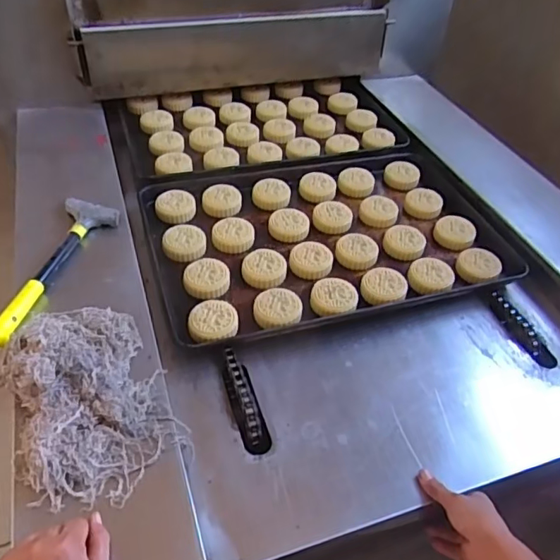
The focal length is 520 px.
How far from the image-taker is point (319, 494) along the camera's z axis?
61.6cm

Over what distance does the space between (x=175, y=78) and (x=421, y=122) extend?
0.571 meters

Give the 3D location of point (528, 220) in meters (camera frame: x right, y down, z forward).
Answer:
(0.460, -0.110, 0.964)

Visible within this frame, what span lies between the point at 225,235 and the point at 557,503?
110.7 cm

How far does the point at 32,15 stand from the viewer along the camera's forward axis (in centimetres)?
101.3

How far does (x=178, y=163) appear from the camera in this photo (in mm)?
1027

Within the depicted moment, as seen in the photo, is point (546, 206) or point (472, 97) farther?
point (472, 97)

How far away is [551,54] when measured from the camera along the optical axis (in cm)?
155.8

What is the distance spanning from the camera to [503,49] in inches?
67.02

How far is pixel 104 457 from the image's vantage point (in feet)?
1.860

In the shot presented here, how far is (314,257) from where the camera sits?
0.851m

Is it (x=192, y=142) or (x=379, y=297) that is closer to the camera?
(x=379, y=297)

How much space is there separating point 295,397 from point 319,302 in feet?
0.507

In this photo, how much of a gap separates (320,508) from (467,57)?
1725 millimetres

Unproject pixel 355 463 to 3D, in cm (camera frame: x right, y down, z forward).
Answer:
(9.5, 22.9, 64.8)

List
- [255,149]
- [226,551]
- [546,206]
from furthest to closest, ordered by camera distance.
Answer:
[255,149], [546,206], [226,551]

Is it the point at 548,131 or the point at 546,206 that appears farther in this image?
the point at 548,131

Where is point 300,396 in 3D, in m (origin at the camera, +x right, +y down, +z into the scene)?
(0.028, 0.160, 0.711)

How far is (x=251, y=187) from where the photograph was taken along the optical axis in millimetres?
983

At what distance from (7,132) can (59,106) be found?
0.129m

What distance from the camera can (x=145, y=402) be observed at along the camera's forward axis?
61.7cm

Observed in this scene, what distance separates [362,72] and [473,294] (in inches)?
27.26

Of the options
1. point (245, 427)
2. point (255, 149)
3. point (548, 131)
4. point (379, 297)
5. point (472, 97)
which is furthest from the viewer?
point (472, 97)
